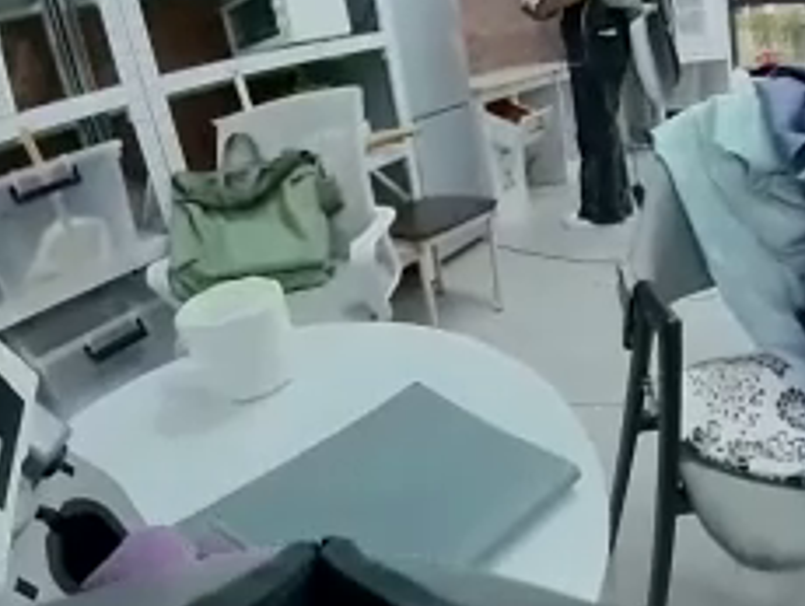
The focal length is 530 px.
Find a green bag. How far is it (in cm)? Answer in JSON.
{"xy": [253, 218], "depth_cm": 136.0}
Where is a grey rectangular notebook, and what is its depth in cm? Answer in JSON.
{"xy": [418, 481], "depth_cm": 31.5}
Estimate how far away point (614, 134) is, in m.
2.205
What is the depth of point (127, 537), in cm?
23.7
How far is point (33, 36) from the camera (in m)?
1.615
